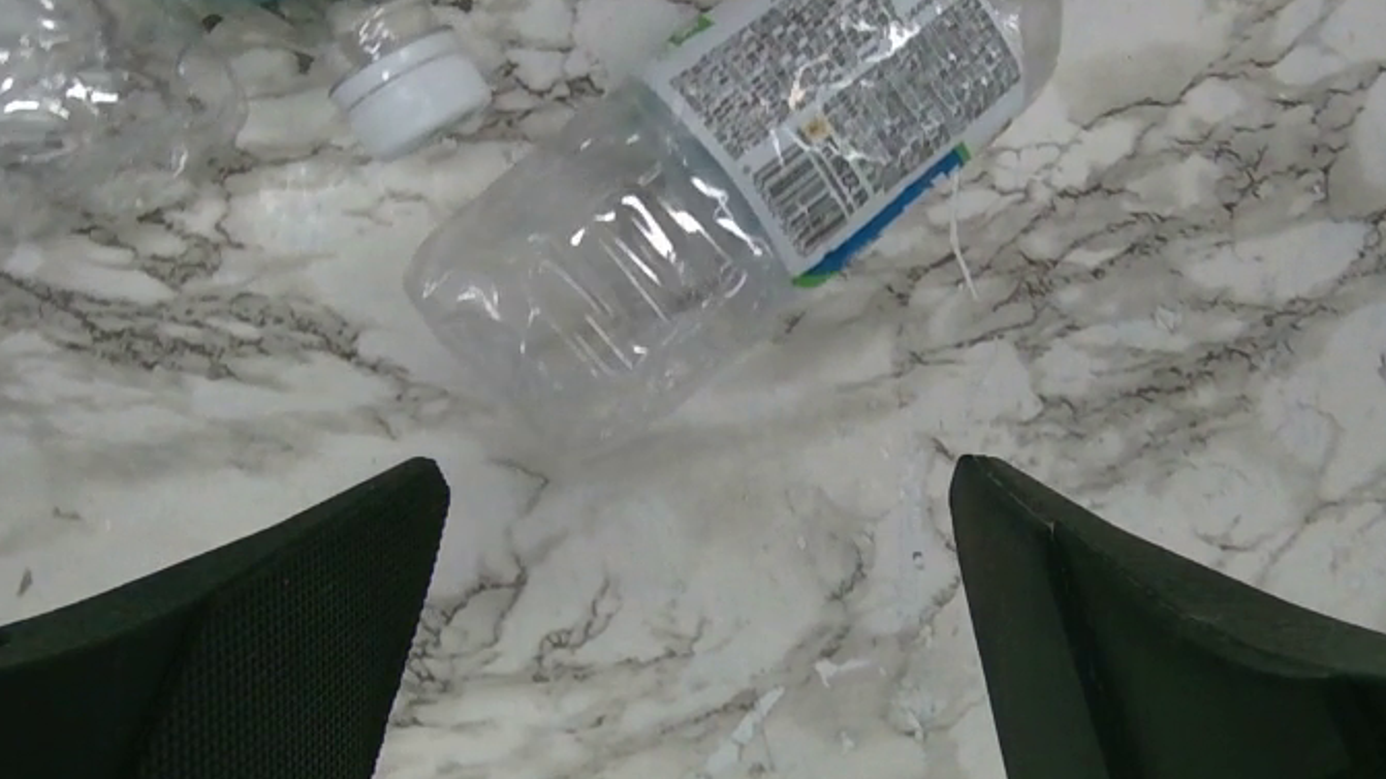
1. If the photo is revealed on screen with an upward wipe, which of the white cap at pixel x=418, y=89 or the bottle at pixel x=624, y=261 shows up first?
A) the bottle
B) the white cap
A
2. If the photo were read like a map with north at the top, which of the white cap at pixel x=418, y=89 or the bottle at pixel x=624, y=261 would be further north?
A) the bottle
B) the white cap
B
